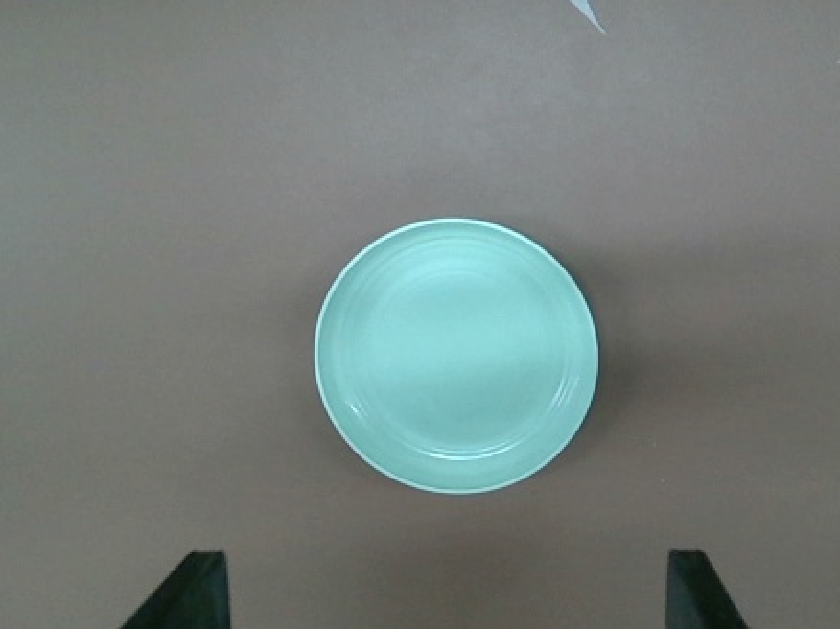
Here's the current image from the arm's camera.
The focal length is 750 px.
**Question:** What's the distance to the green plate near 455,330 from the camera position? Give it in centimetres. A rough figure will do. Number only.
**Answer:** 53

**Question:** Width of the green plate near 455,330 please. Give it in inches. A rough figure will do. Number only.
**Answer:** 8

